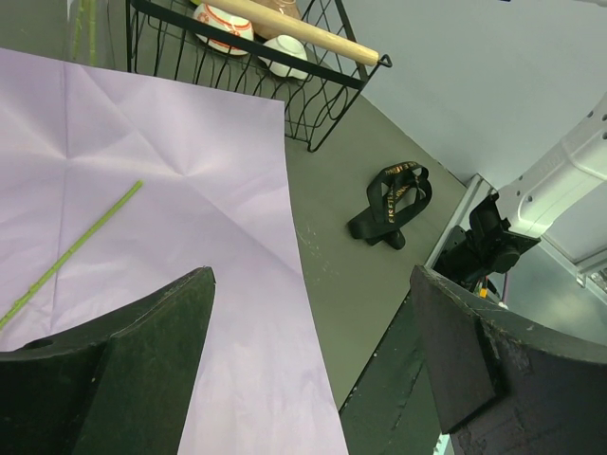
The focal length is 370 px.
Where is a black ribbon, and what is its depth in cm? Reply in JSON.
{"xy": [377, 223], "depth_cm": 57.7}
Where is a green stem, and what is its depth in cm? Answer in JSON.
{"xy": [34, 288], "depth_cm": 33.7}
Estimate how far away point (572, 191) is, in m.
0.42
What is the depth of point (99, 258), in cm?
37.7
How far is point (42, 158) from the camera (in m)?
0.40
